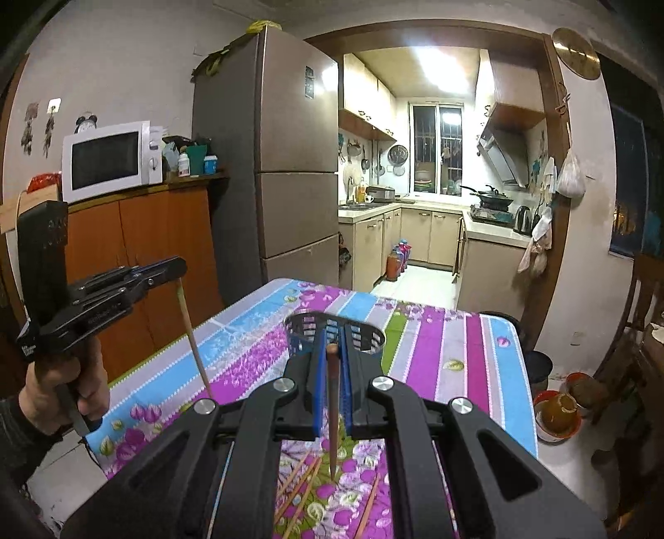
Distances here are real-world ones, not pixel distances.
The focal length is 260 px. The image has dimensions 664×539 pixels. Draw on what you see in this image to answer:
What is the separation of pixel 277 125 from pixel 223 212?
0.46m

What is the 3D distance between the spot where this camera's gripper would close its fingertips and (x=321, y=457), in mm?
267

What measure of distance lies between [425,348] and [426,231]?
2.69 m

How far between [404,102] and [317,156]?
8.959ft

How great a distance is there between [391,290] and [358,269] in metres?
0.63

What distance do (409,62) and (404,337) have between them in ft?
8.46

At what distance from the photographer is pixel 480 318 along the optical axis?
1.969 feet

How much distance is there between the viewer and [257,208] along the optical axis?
0.94 m

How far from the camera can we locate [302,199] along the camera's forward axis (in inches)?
43.65

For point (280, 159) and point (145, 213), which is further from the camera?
point (280, 159)

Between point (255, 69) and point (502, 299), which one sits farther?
point (502, 299)

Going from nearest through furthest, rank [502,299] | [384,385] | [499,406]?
1. [384,385]
2. [499,406]
3. [502,299]

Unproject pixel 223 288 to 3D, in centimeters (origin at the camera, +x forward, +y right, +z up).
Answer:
(122.7, -56.6, -7.3)

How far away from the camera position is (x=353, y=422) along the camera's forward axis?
6.2cm

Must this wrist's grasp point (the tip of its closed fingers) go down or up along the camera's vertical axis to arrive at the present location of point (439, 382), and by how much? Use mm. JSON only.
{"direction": "down", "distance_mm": 163}

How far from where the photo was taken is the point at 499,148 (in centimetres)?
160.8

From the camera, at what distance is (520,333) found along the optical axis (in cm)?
117.7

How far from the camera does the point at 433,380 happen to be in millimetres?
416

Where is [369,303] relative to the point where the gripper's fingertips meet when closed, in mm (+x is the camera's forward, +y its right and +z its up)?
(574, 101, -46)

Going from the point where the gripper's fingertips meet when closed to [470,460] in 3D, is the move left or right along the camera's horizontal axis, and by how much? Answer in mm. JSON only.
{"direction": "right", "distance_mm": 30}

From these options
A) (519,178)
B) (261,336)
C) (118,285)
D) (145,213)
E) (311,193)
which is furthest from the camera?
(519,178)

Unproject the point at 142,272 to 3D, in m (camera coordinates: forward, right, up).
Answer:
(0.164, -0.154, 0.001)

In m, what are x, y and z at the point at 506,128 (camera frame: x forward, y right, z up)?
(1.489, 1.432, 1.208)

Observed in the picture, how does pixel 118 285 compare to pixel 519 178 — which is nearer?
pixel 118 285

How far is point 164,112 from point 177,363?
4.124 ft

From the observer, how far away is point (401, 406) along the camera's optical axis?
2.45 inches

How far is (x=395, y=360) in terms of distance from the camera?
0.48 meters
